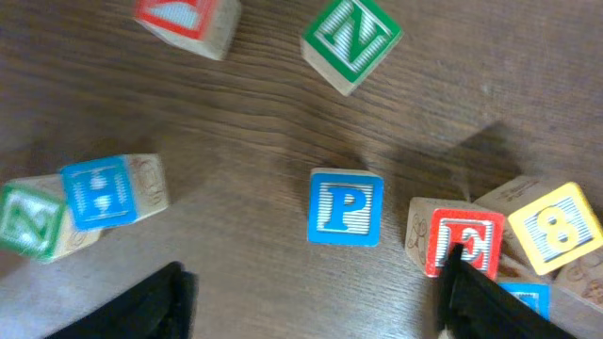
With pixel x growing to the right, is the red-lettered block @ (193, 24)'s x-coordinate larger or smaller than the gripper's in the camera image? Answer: Smaller.
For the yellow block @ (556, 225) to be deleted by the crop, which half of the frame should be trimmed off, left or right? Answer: Right.
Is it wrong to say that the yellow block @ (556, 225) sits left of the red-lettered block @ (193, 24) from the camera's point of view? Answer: Yes.
